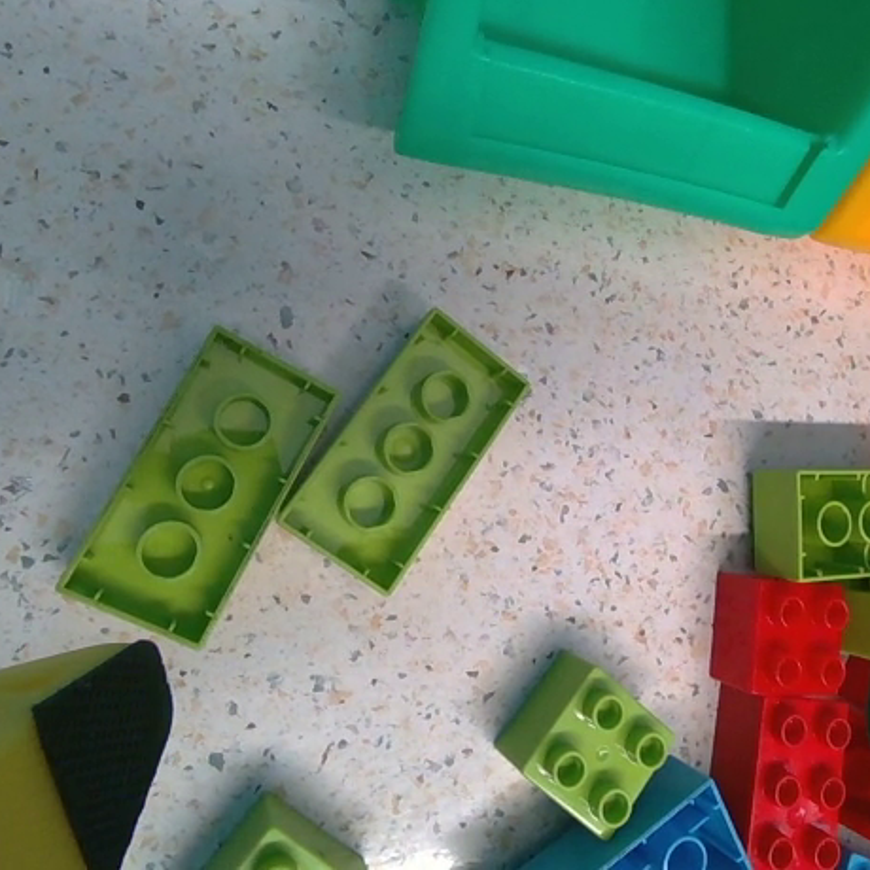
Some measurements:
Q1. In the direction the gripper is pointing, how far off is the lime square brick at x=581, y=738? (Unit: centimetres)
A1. 5.8 centimetres

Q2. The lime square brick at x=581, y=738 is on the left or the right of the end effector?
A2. Right

